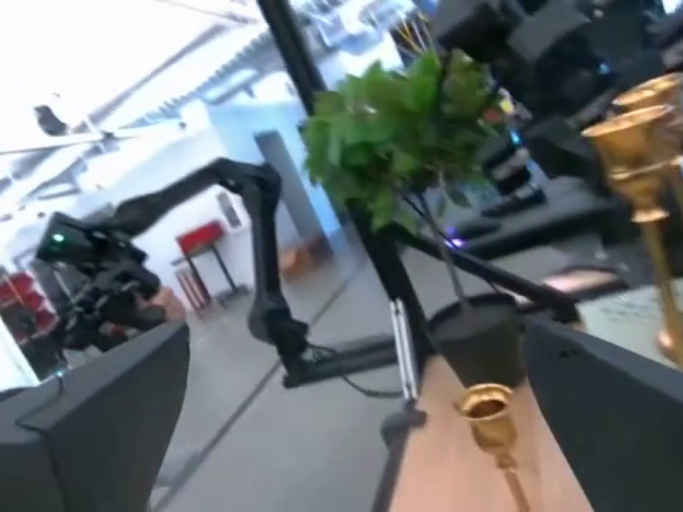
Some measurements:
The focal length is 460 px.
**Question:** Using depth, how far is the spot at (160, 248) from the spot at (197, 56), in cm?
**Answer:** 220.9 cm

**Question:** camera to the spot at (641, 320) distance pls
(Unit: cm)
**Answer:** 34.0 cm

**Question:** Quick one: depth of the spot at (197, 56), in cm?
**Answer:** 509.5 cm

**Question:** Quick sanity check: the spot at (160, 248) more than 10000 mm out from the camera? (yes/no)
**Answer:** No

